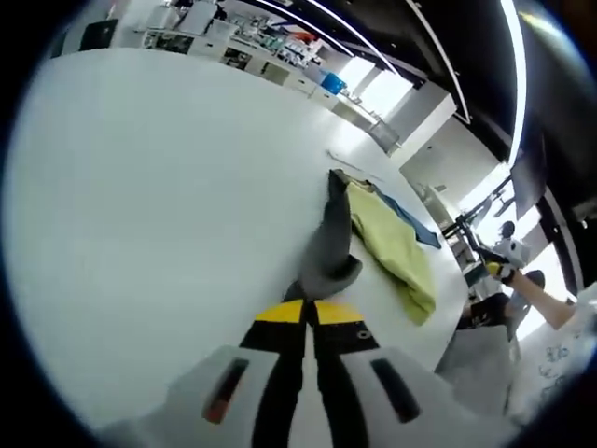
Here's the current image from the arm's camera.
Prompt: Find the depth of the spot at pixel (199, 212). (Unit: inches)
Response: 7.7 in

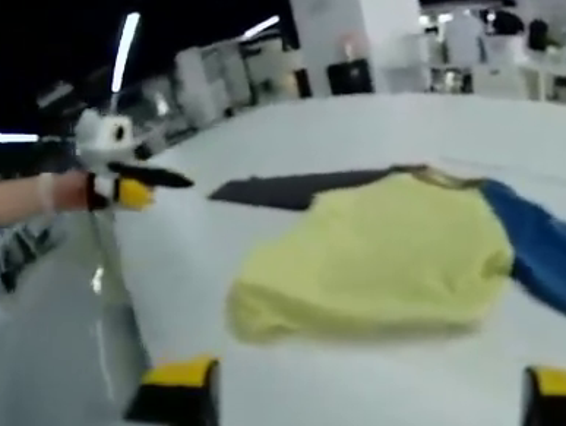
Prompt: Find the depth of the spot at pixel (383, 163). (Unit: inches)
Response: 22.0 in

